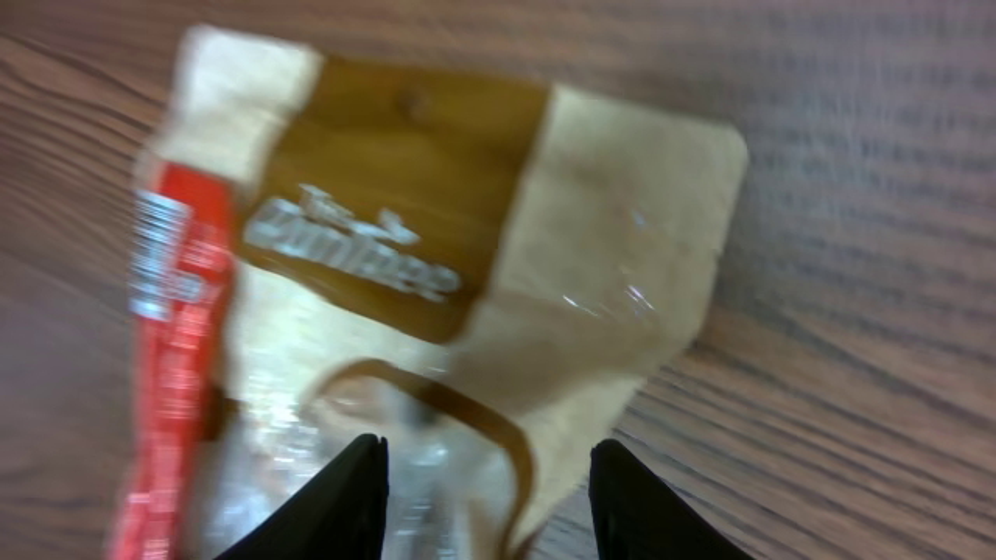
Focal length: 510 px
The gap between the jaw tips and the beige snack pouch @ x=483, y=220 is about 0.052 m.
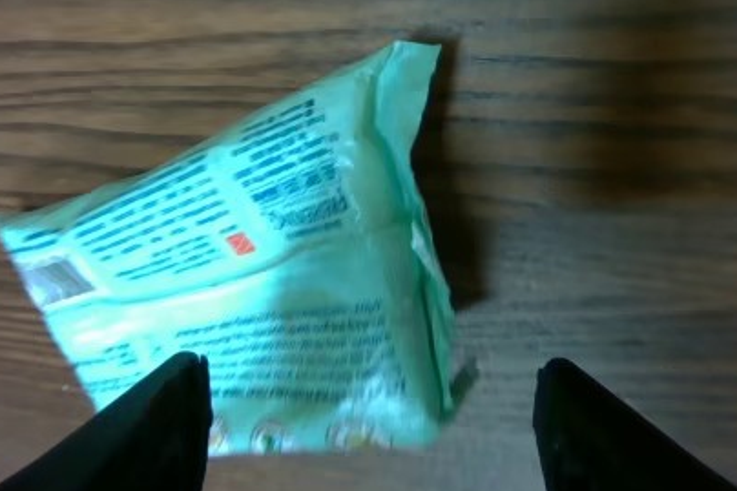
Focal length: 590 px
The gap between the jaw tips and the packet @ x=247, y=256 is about 0.042 m.
